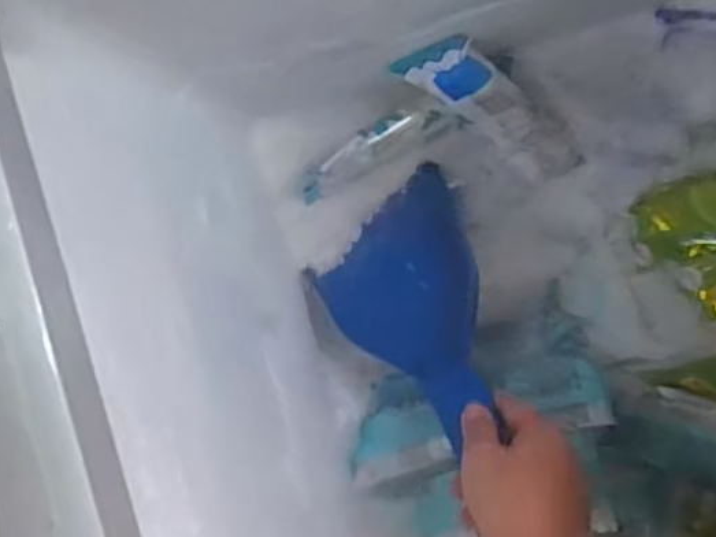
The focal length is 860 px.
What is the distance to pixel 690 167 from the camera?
1.966 feet

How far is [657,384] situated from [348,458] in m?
0.229

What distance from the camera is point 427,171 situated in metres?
0.618

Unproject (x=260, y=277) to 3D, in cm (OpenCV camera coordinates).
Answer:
(-6.0, 0.5, 52.8)

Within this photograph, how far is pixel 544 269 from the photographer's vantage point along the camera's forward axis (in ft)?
2.057

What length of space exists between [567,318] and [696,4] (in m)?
0.233

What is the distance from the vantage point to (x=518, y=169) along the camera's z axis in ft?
1.969

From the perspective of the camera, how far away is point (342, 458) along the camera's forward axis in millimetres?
626

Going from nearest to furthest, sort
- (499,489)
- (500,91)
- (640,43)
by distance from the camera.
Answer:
(499,489), (500,91), (640,43)

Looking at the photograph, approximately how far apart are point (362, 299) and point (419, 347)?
0.056m

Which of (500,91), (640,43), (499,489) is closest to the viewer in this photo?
(499,489)

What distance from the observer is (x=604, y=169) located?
0.611 m

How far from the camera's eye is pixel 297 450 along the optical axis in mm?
495

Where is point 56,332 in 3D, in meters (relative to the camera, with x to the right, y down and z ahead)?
(-0.087, 0.018, 0.249)

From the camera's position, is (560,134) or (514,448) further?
(560,134)

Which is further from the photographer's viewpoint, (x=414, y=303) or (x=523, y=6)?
(x=414, y=303)

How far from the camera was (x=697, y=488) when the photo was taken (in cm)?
58.2

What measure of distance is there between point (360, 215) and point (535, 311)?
0.147 metres

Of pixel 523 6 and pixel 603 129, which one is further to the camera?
pixel 603 129

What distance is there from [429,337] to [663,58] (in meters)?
0.259

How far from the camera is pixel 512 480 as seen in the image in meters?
0.491

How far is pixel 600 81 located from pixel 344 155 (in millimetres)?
183

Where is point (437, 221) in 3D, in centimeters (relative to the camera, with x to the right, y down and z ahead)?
(5.6, -3.3, 60.3)
